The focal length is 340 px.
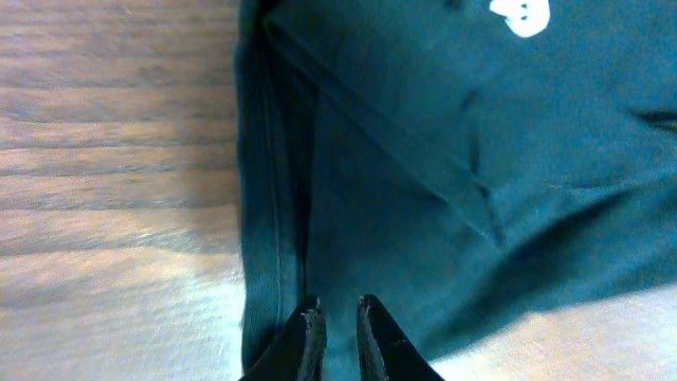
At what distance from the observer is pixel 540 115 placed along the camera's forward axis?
15.2cm

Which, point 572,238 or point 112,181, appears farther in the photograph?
point 572,238

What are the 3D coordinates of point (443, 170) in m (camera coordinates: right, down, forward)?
(0.044, -0.009, 0.149)

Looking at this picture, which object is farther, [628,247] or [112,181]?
[628,247]

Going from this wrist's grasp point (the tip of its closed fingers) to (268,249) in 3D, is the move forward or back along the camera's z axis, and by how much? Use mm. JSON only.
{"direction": "forward", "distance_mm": 43}

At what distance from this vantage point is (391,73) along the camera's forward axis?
14.1 cm

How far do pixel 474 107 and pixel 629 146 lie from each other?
82mm

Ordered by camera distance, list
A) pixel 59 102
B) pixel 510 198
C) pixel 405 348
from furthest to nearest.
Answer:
1. pixel 510 198
2. pixel 59 102
3. pixel 405 348

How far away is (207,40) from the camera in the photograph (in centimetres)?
13.1

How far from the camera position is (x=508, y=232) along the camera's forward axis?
15.5cm

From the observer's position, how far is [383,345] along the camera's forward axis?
0.219 feet

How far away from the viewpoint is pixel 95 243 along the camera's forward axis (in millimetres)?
129

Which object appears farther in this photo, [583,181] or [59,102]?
[583,181]

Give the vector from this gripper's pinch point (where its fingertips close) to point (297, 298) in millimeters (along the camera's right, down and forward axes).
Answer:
(-17, 11, 46)

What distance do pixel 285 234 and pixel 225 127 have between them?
0.05 meters

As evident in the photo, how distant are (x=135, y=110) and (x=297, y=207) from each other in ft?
0.23

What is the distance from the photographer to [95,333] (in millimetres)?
131

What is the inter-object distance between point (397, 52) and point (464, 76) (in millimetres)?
31

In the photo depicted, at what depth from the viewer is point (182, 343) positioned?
0.14m

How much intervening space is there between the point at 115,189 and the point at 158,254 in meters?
0.03

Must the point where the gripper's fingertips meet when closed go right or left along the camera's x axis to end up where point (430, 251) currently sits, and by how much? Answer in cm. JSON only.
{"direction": "right", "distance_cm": 3.9}

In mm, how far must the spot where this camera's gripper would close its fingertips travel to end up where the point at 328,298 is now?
51

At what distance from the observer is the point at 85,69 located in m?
0.12

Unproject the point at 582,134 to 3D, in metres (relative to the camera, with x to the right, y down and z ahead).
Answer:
(0.111, -0.026, 0.156)

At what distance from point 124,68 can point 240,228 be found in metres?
0.07

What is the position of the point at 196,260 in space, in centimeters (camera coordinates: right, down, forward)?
(-5.8, 2.7, 13.5)

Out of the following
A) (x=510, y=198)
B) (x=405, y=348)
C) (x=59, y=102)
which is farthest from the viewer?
(x=510, y=198)
